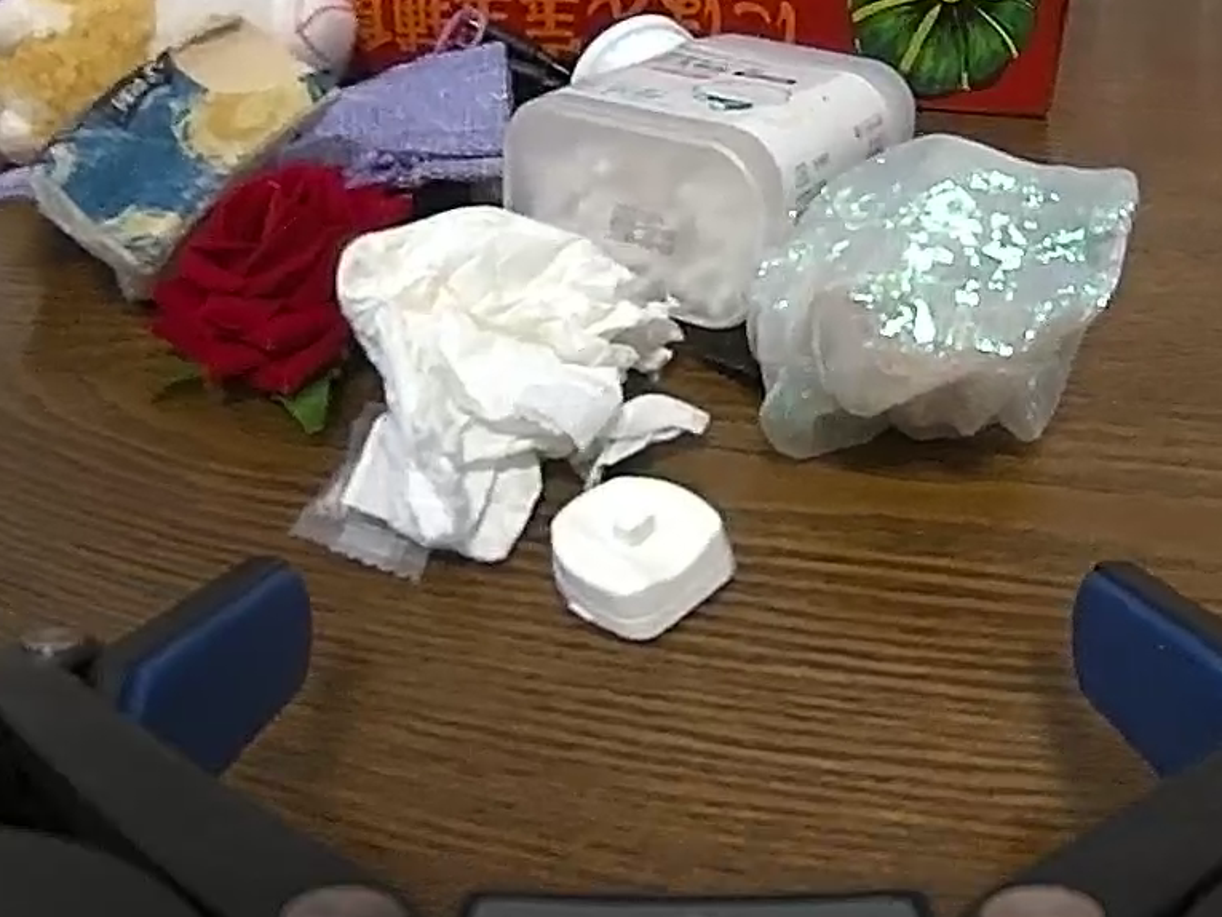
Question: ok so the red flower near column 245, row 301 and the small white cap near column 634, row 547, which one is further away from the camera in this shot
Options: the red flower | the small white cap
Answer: the red flower

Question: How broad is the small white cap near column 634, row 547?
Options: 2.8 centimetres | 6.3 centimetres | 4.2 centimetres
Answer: 2.8 centimetres

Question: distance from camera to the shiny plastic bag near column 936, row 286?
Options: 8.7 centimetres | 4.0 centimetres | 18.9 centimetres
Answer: 18.9 centimetres

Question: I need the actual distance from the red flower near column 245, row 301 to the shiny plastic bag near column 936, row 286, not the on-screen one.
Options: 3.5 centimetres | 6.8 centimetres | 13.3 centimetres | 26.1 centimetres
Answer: 13.3 centimetres

